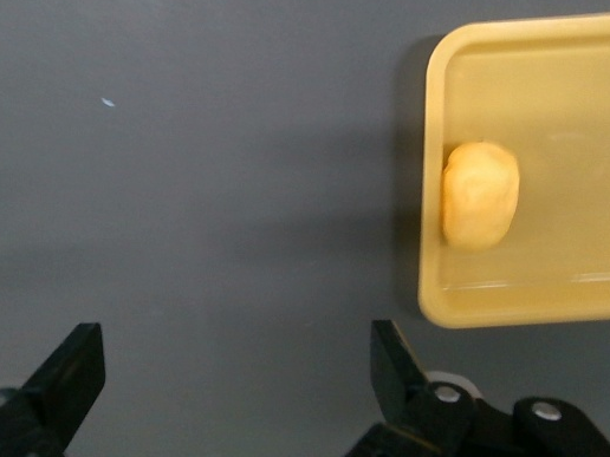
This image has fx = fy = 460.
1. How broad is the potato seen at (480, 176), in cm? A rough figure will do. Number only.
6
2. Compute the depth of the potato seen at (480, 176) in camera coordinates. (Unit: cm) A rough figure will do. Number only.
36
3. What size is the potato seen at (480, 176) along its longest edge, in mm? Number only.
87
